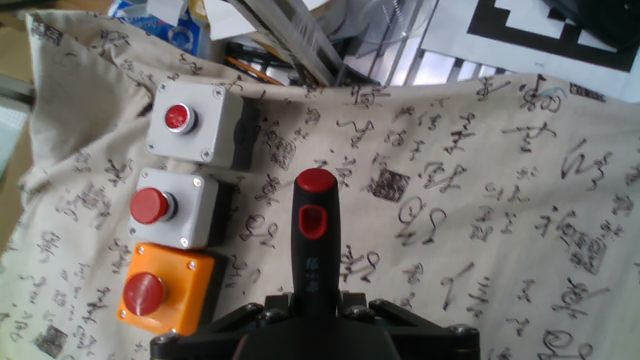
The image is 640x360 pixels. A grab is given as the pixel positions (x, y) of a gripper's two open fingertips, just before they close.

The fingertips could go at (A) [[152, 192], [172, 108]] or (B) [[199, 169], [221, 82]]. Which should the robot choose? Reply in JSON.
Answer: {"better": "B", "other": "finger_hits_object"}

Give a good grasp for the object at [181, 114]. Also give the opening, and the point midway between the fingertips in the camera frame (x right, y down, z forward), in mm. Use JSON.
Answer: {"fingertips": [[185, 168], [205, 81]], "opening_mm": 88, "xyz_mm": [-127, -50, 449]}

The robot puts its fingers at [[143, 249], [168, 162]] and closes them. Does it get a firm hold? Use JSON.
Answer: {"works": true}

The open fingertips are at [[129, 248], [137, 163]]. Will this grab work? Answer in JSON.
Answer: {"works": false, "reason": "slips"}

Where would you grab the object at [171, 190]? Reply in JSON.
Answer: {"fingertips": [[146, 248], [186, 166]]}

